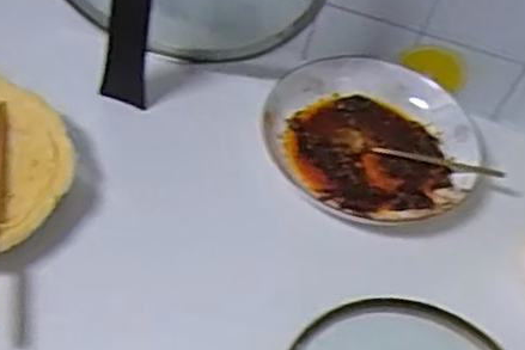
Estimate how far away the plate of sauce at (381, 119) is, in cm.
71.4
